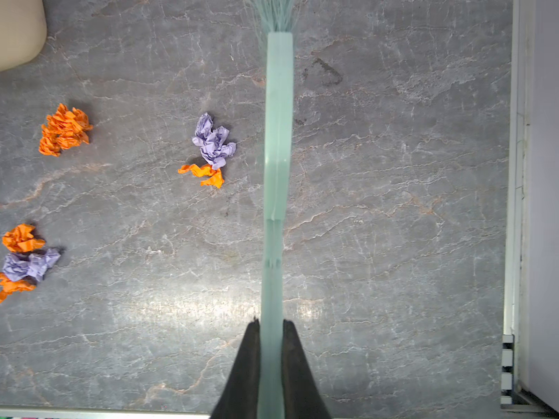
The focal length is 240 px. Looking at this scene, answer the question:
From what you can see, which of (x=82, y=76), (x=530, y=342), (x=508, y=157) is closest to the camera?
(x=82, y=76)

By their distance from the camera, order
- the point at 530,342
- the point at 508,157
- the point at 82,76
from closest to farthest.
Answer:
the point at 82,76
the point at 508,157
the point at 530,342

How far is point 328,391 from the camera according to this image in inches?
12.23

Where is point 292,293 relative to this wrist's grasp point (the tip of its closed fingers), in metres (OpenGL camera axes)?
(0.022, -0.052, -0.208)

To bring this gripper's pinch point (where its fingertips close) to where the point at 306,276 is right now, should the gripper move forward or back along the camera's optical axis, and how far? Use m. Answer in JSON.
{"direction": "forward", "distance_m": 0.208}

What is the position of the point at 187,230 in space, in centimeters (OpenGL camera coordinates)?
(-11.9, -2.5, -29.7)

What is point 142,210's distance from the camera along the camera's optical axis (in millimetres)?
294

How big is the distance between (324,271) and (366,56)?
0.258m

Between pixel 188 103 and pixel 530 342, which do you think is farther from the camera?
pixel 530 342

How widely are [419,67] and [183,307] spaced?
1.350 feet

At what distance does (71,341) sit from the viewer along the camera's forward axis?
29.9 centimetres

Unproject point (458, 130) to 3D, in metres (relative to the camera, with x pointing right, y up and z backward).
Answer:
(0.222, 0.092, -0.302)

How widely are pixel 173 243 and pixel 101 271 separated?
10.1cm

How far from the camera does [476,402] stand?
1.040 feet

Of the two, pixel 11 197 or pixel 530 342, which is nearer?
pixel 11 197

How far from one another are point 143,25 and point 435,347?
0.534 m

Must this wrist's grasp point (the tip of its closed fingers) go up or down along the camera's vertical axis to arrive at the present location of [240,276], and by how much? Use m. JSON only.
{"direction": "down", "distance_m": 0.032}

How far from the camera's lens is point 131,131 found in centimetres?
29.0

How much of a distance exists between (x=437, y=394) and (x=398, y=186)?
0.252 meters

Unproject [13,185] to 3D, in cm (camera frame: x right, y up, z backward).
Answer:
(-34.7, 3.0, -28.9)

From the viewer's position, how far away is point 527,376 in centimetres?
34.4

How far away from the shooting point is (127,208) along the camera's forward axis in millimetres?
294

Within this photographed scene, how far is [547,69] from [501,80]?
0.040 metres

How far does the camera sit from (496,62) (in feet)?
0.983

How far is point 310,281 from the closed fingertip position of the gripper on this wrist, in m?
0.216

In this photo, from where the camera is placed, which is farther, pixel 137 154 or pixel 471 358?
pixel 471 358

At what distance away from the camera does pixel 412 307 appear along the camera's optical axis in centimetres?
30.9
